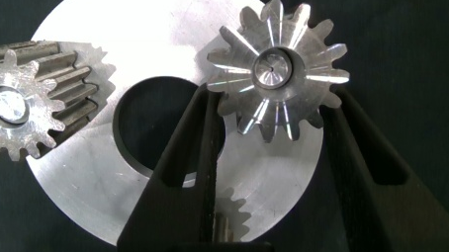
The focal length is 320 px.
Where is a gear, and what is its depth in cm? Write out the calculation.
Pixel: (275, 77)
Opposite edges: (272, 0), (281, 124)
Apparent size = √((281 − 272)² + (124 − 0)²) = 124 px
True size ≈ 3.7 cm
Distance = focal length × true size / apparent size = 320 × 3.7 / 124 = 9.5 cm
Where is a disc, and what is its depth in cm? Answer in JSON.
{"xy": [149, 13], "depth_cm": 12.5}
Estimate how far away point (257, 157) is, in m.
0.141
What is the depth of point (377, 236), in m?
0.068
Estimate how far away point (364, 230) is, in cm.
7.7
